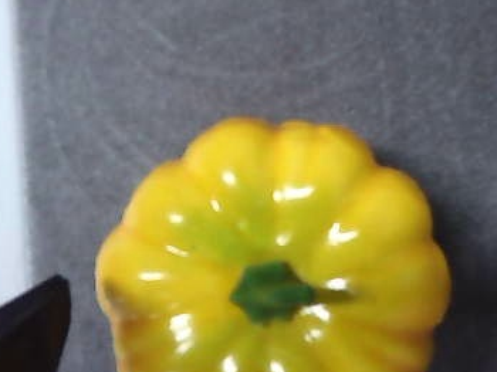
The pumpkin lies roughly 0.6 centimetres from the fingertips.
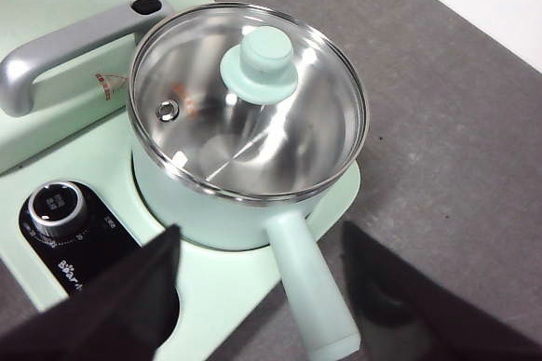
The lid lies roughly 13.7 centimetres from the fingertips.
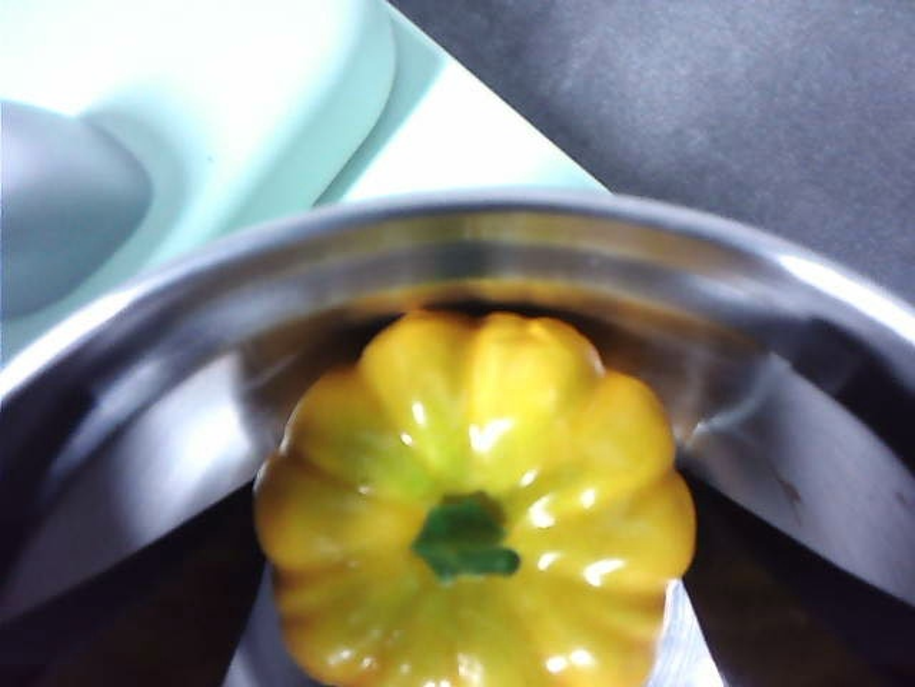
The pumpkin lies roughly 1.3 centimetres from the fingertips.
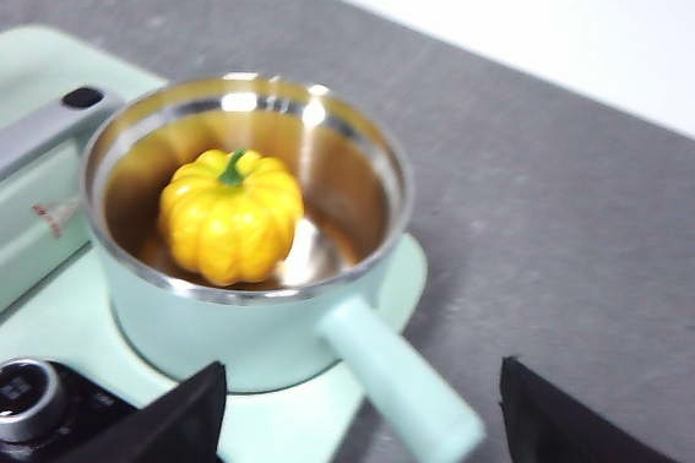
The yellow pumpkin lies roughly 19.5 centimetres from the fingertips.
